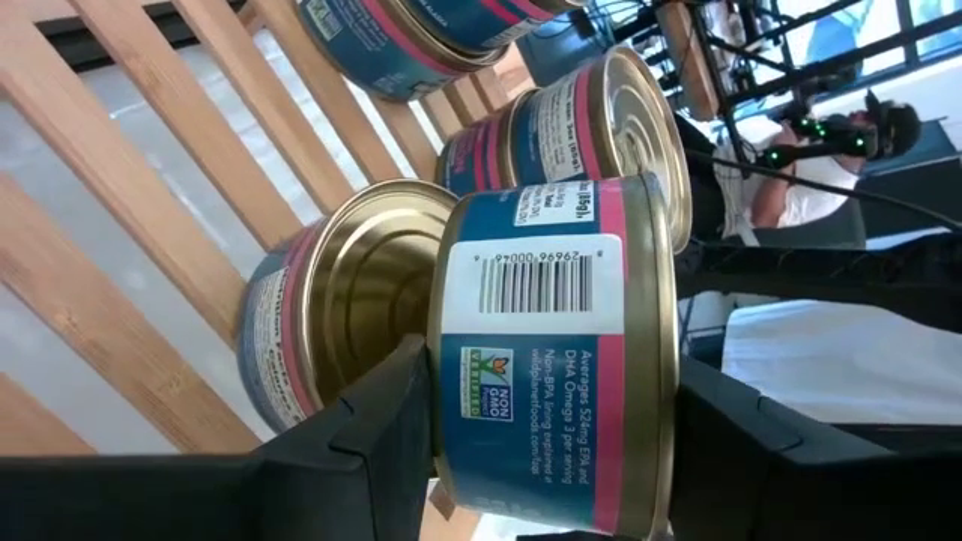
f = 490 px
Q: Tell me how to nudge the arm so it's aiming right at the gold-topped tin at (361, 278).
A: 4.3 centimetres to the left, 1.1 centimetres up.
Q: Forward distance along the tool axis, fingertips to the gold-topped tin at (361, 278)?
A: 2.4 centimetres.
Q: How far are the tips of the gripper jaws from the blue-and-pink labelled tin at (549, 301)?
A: 2.8 centimetres.
